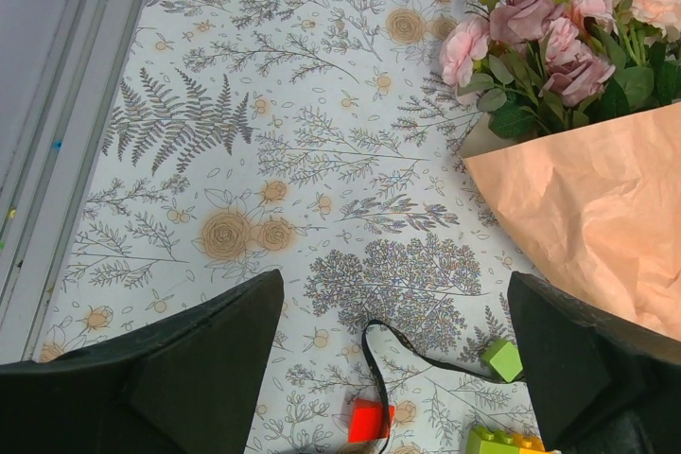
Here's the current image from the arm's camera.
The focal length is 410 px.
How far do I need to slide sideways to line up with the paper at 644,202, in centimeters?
Right by 18.6 centimetres.

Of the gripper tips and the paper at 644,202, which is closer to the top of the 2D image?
The paper at 644,202.

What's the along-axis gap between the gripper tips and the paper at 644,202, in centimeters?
Approximately 13.0 centimetres.

